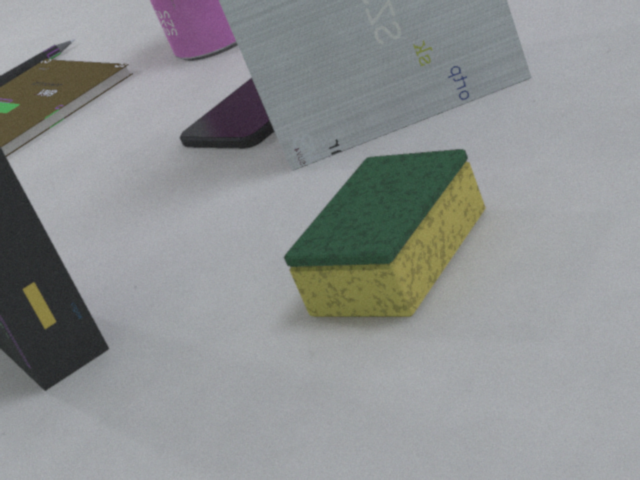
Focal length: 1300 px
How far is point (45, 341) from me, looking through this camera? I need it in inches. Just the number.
25
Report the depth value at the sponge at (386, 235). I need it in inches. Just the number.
23
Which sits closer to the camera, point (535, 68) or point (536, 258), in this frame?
point (536, 258)
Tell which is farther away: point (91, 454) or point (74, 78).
point (74, 78)
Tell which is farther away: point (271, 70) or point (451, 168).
point (271, 70)
